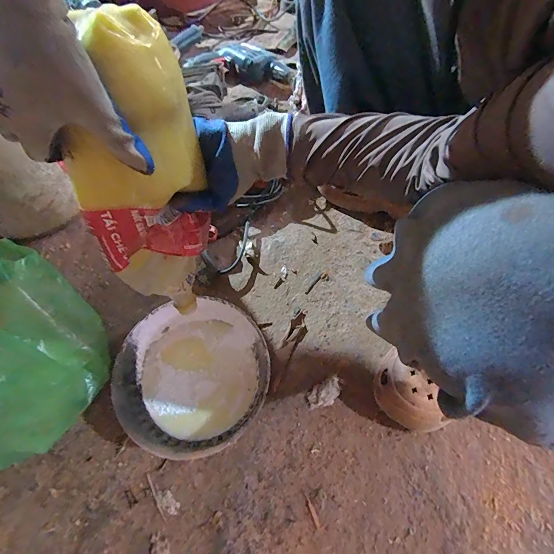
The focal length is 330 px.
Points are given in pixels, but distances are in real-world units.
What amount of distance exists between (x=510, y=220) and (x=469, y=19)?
31.0 centimetres

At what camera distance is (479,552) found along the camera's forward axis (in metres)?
0.403

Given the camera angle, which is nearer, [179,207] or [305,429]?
[179,207]

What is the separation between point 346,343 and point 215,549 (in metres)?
0.323

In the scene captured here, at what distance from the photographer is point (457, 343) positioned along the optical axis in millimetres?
157

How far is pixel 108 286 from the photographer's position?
0.609 m

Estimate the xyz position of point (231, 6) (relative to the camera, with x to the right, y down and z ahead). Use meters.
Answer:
(-0.145, -0.865, 1.061)

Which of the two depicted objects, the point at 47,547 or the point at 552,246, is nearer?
the point at 552,246

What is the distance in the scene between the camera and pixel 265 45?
98.8cm

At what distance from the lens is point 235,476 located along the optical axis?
0.455 meters

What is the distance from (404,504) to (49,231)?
0.761 m

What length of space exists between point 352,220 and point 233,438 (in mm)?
441

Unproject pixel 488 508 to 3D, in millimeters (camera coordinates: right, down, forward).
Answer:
(269, 294, 422)

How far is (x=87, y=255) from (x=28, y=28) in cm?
50.3

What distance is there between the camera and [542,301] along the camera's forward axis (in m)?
0.132

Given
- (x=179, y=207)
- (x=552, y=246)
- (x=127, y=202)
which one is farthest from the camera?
(x=179, y=207)

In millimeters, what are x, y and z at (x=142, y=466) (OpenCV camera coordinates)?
(-188, 267, 466)

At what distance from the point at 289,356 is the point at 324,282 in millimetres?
146

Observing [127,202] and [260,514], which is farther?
[260,514]

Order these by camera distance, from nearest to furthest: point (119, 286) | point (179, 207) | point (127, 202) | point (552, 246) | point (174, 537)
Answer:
point (552, 246) < point (127, 202) < point (179, 207) < point (174, 537) < point (119, 286)

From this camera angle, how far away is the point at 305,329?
0.550m

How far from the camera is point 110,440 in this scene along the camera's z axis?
1.591 feet

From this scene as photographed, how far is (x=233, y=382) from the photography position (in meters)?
0.492
